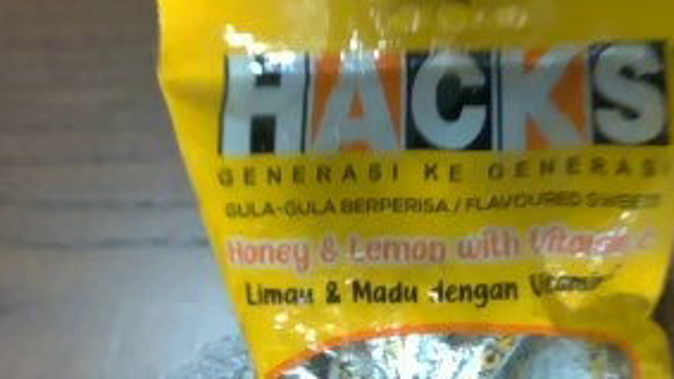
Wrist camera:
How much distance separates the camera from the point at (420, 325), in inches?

5.8 in.

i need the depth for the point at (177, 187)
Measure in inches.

7.3 in.

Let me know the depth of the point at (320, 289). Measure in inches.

5.9 in.

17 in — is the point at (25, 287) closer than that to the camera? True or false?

True.

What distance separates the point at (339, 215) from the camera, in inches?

5.9 in.

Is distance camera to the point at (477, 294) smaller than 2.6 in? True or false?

False.

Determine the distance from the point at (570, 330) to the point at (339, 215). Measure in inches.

2.0 in.

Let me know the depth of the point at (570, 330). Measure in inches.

5.7 in.

